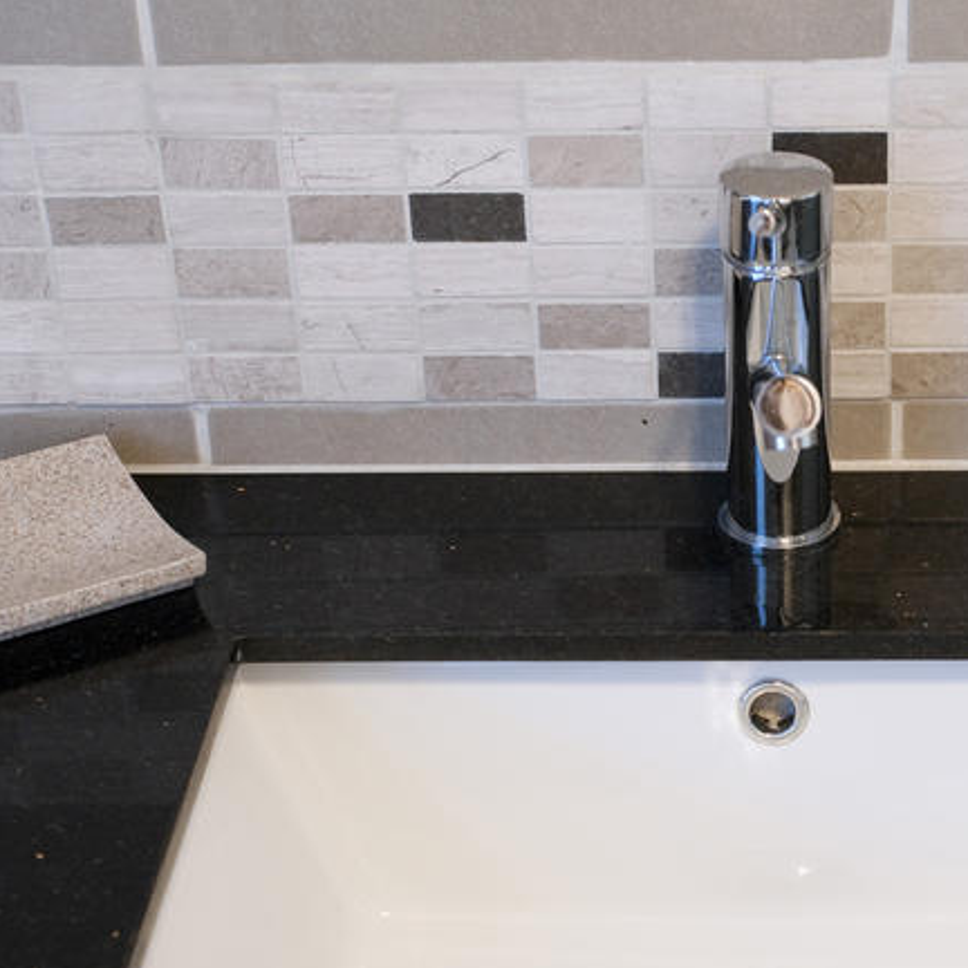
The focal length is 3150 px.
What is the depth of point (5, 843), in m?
1.15
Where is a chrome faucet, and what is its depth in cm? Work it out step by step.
Position in the image: (776, 350)
Opposite edges: (776, 153), (780, 547)
Apparent size = sqrt((780 - 776)^2 + (547 - 153)^2) = 394 px
Actual size: about 15.7 cm
Distance = focal length * actual size / apparent size = 3150 * 15.7 / 394 = 125.5 cm
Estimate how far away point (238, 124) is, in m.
1.30
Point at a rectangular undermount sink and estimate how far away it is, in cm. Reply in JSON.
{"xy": [794, 863], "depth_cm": 128.7}
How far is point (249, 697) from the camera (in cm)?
127.0
